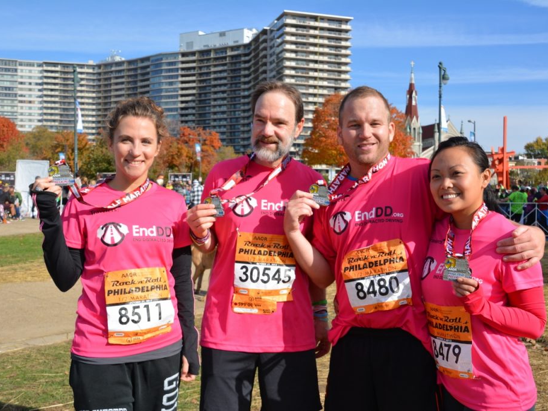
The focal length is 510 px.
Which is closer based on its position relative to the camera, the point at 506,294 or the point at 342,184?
the point at 506,294

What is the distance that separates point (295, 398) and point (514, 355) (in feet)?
3.82

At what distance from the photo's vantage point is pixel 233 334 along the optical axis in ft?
9.42

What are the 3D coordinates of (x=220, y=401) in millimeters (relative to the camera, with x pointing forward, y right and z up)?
(2867, -297, -1086)

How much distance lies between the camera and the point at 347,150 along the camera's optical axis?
117 inches

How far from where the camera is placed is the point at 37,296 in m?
8.72

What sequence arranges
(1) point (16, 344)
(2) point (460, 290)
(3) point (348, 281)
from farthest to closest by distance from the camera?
(1) point (16, 344) → (3) point (348, 281) → (2) point (460, 290)

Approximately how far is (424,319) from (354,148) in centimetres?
100

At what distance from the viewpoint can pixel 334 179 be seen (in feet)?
10.2

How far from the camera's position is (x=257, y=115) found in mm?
3089

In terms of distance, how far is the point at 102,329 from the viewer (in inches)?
104

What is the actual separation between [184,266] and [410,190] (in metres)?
1.33

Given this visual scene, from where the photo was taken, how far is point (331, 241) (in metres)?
2.97

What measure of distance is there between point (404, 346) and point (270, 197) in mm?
1104

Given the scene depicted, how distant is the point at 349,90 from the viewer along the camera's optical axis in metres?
3.05

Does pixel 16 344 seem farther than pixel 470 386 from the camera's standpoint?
Yes

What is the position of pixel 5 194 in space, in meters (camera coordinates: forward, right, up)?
(26.64, -13.72, 0.54)

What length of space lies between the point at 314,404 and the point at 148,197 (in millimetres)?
1486

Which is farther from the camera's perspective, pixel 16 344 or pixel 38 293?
pixel 38 293

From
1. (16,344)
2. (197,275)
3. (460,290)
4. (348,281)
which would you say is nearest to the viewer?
(460,290)

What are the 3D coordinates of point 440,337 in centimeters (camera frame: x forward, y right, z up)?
(255, 83, -66)

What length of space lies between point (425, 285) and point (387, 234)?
332 mm

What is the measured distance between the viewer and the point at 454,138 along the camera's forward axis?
8.58ft
